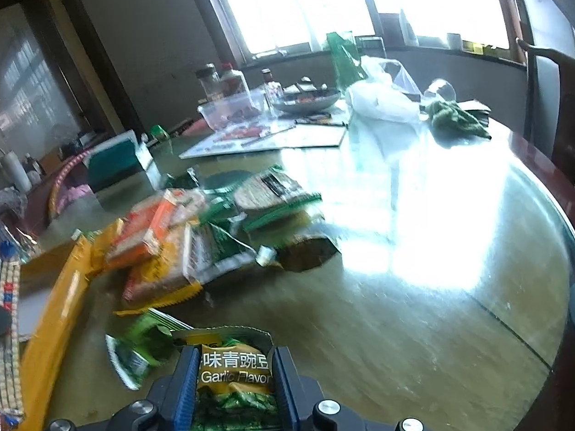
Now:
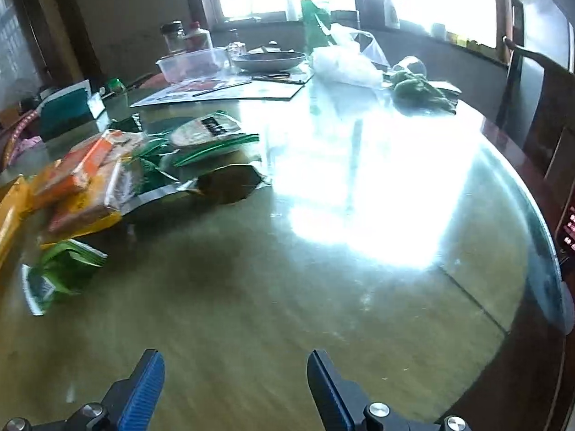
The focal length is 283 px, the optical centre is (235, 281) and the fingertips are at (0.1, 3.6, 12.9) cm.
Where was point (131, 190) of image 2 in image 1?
[206, 258]
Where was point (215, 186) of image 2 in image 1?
[294, 258]
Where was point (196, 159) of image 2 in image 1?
[264, 222]
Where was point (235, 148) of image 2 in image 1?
[299, 209]
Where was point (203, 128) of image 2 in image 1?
[264, 188]
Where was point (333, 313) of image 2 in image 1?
[402, 369]
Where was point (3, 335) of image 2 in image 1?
[80, 394]
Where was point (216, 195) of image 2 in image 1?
[294, 266]
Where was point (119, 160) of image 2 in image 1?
[187, 224]
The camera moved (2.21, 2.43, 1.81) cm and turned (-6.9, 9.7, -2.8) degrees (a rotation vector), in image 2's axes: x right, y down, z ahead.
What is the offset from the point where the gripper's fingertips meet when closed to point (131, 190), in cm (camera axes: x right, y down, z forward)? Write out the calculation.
In image 1: (206, 258)
Lens distortion: too large to triangulate
Depth: about 21.2 cm
Right of the camera: about -8.5 cm
Down from the camera: about -7.4 cm
Offset = (right, down, depth) - fingertips = (-8.5, -7.4, 21.2) - (0.1, 3.6, 12.9) = (-8.6, -11.0, 8.3) cm
Between the fingers? no
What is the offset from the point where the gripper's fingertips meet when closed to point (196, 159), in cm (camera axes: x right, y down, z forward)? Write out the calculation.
In image 1: (264, 222)
Lens distortion: too large to triangulate
Depth: about 24.4 cm
Right of the camera: about -3.6 cm
Down from the camera: about -11.3 cm
Offset = (right, down, depth) - fingertips = (-3.6, -11.3, 24.4) - (0.1, 3.6, 12.9) = (-3.7, -14.9, 11.5) cm
Between the fingers? no
